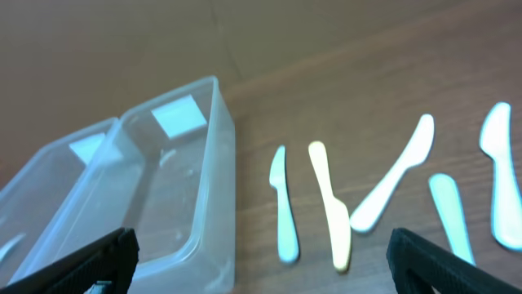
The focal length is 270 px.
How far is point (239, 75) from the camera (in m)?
0.62
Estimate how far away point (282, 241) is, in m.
0.28
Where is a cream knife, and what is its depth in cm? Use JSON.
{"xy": [338, 219], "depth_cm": 27.9}
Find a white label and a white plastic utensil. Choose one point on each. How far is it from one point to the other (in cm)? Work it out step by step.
White label: at (178, 115), depth ≈ 47.3 cm
White plastic utensil: at (367, 213), depth ≈ 27.1 cm
Difference in the image plane ≈ 28.4 cm
Depth difference = 47.3 - 27.1 = 20.2 cm
Straight-line distance = √(difference in the image plane² + depth difference²) = √(28.4² + 20.2²) = 34.9 cm
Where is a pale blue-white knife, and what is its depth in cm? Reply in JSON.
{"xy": [287, 233], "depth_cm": 28.9}
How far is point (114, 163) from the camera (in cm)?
41.3
